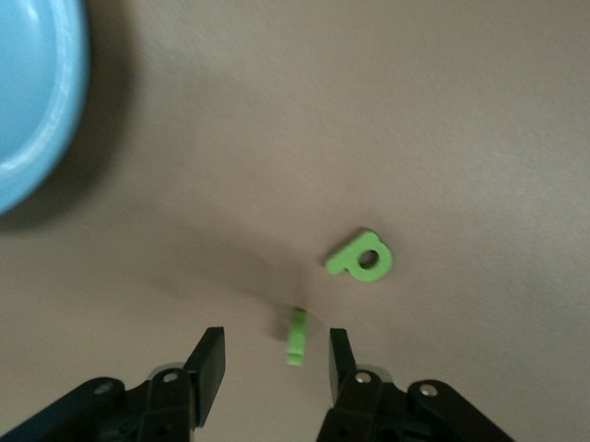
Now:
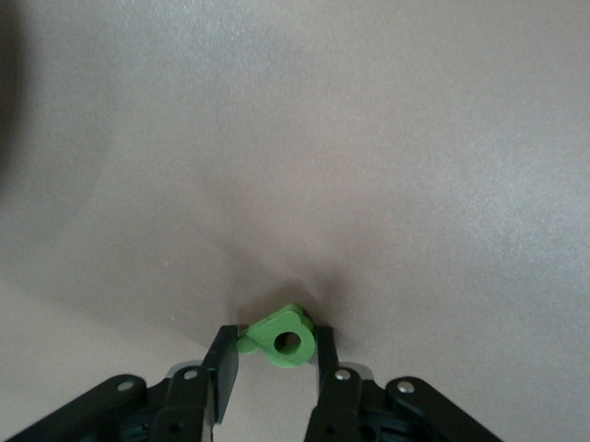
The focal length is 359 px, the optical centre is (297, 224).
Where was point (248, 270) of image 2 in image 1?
[322, 203]
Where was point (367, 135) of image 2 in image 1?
[408, 83]
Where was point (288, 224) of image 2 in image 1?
[351, 161]
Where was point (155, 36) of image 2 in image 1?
[237, 25]
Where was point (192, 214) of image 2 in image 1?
[274, 163]
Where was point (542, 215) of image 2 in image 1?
[549, 130]
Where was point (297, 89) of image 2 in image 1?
[351, 54]
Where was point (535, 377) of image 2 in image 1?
[558, 262]
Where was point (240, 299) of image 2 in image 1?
[317, 229]
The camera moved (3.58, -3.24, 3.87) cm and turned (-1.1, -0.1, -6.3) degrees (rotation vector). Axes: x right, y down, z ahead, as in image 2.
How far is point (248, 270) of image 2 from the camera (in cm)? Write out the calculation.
In image 1: (322, 203)
Lens distortion: small
With the camera's turn undone = (322, 203) rotated by (1.1, 0.1, 6.3) degrees = (325, 199)
Parallax in x = 325 - 248 = 77 px
Pixels from centre = 325 - 297 = 28 px
Depth = (focal length * move right - pixels from centre * move ahead) / parallax = (359 * 3.58 - 28 * 3.87) / 77 = (1285.22 - 108.36) / 77 = 1176.86 / 77 = 15.3 cm
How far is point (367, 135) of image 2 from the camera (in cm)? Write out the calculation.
In image 1: (408, 83)
Lens distortion: small
With the camera's turn undone = (408, 83) rotated by (1.1, 0.1, 6.3) degrees = (425, 88)
Parallax in x = 425 - 367 = 58 px
Pixels from centre = 425 - 297 = 128 px
Depth = (focal length * move right - pixels from centre * move ahead) / parallax = (359 * 3.58 - 128 * 3.87) / 58 = (1285.22 - 495.36) / 58 = 789.86 / 58 = 13.6 cm
